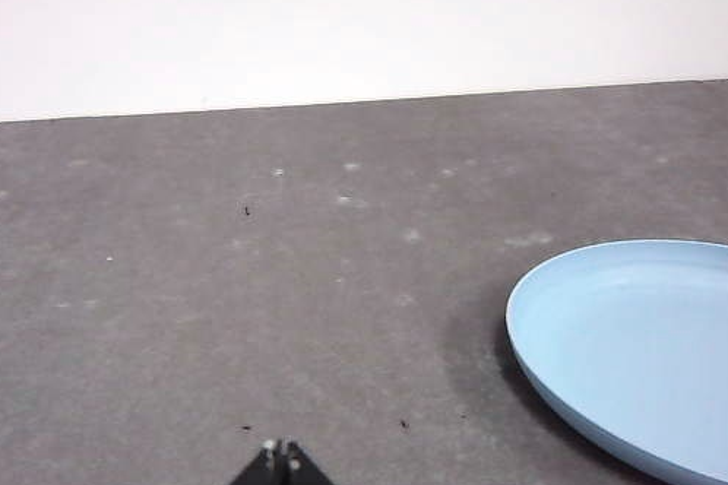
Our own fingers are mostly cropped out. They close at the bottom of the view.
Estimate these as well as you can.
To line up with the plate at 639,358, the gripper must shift right.
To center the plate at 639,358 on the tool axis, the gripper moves 0.177 m to the right and 0.057 m down.
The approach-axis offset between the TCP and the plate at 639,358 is 0.190 m.
